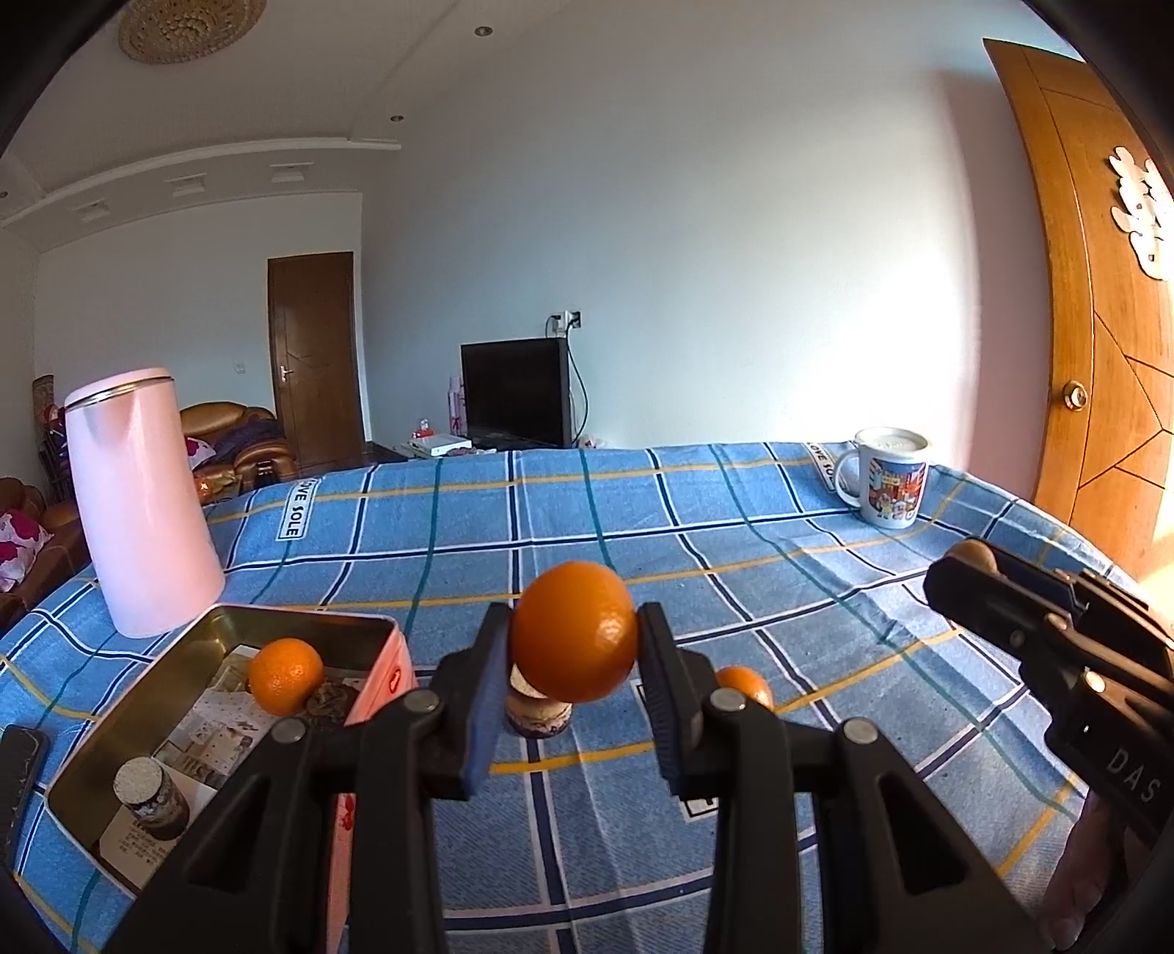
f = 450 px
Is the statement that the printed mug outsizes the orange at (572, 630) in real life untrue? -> no
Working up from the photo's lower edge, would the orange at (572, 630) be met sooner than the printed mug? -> yes
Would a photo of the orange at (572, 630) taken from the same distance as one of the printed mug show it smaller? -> yes
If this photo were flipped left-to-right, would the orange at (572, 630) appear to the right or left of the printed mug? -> right
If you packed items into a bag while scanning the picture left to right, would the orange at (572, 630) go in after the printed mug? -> no
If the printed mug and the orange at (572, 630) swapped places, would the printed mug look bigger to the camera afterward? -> yes
